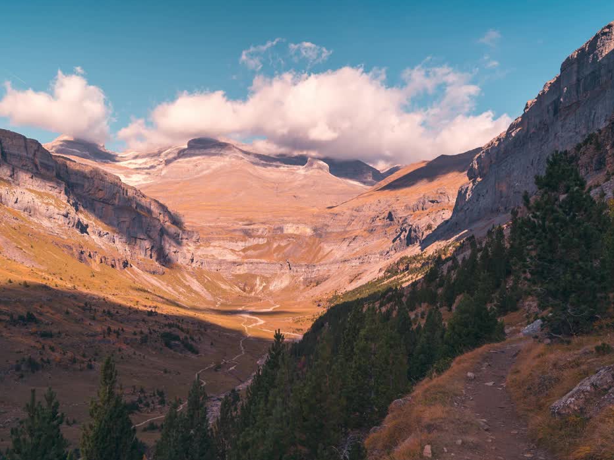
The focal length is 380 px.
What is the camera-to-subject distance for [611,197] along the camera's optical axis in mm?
61347

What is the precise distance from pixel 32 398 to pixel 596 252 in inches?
1824

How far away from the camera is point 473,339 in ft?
123

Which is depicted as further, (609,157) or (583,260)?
(609,157)

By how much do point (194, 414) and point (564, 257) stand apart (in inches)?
1394

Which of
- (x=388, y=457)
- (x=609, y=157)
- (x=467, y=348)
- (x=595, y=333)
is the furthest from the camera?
(x=609, y=157)

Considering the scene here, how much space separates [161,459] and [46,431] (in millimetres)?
10923

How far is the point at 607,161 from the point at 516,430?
79.7 metres

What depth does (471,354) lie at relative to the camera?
29.2 m

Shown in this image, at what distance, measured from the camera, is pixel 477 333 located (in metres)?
37.6

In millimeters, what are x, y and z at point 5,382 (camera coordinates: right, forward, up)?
(-60233, 70308, -30496)

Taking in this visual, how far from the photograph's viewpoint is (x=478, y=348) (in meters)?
31.3

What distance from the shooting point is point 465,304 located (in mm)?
38276

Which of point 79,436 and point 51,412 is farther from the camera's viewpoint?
point 79,436

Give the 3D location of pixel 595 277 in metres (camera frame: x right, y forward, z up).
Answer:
(15.95, 22.74, -2.65)

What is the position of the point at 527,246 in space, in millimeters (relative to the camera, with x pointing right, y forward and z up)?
(13955, 25612, -1089)

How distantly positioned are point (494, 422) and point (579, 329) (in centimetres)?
901

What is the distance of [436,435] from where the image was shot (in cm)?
1596

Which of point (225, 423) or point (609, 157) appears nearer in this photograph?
point (225, 423)

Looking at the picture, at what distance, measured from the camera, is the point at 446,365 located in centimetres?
3076

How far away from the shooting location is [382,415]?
96.5 feet

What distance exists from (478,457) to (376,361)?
20018 millimetres

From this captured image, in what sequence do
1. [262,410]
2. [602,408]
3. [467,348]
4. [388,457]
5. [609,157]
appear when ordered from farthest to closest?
[609,157] → [467,348] → [262,410] → [388,457] → [602,408]
